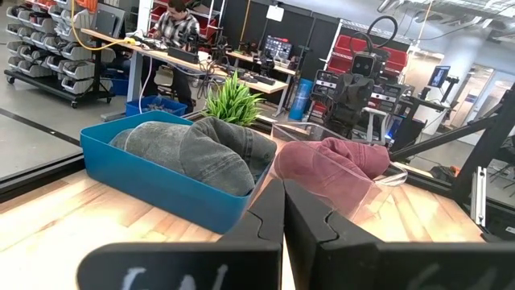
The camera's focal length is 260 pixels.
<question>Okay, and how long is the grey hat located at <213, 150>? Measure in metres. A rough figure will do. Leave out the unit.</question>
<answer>0.20</answer>
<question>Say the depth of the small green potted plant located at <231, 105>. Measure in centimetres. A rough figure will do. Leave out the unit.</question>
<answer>49</answer>
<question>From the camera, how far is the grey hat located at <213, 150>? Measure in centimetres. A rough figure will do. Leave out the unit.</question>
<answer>35</answer>
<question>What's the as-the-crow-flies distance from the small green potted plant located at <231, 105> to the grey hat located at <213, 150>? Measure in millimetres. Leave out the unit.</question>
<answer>164</answer>
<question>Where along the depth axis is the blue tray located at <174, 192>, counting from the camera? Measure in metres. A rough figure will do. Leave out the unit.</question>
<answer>0.34</answer>
